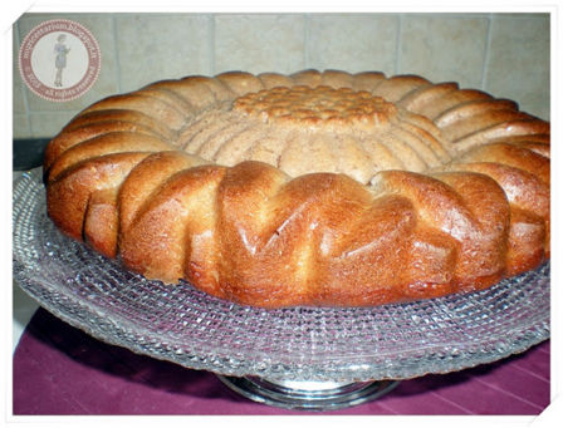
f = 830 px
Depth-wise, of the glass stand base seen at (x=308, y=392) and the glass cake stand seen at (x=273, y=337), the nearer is the glass cake stand.
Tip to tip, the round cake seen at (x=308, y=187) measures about 27.5 centimetres.
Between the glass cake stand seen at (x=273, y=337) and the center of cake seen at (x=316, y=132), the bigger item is the glass cake stand.
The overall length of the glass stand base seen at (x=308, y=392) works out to 9.8 centimetres.
